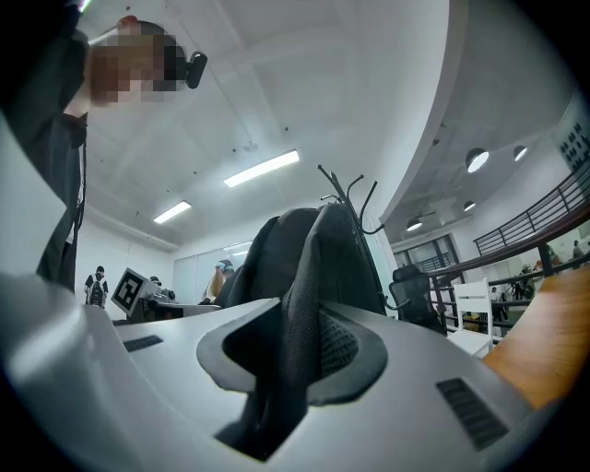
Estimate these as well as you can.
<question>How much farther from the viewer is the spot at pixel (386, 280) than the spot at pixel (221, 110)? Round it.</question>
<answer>Estimated 51 cm.</answer>
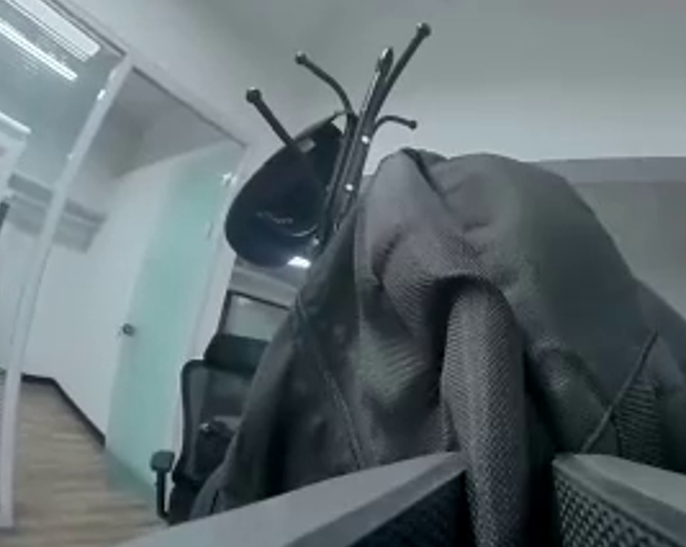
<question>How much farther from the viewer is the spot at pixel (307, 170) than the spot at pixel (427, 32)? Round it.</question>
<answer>Estimated 12 cm.</answer>
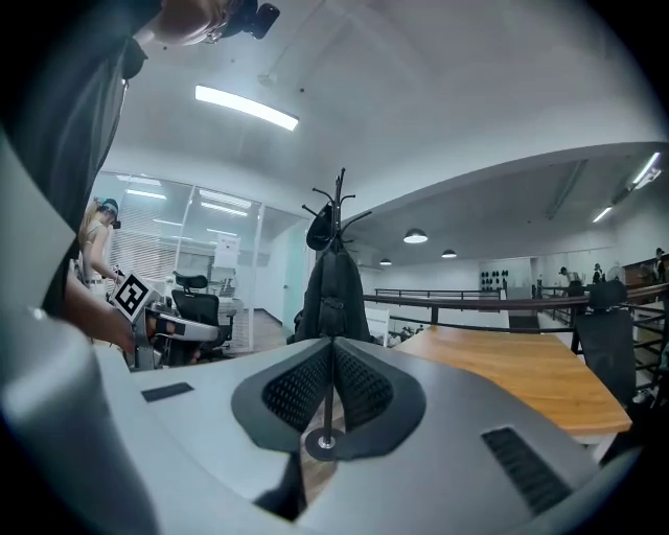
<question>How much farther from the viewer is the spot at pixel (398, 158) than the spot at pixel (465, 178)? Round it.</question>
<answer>Estimated 61 cm.</answer>
